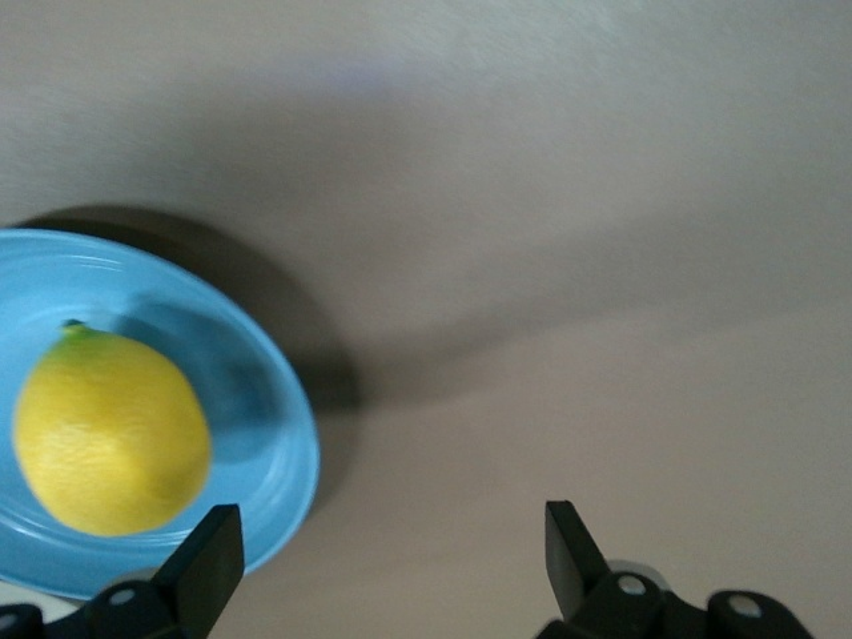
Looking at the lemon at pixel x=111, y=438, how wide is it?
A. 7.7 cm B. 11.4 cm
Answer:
A
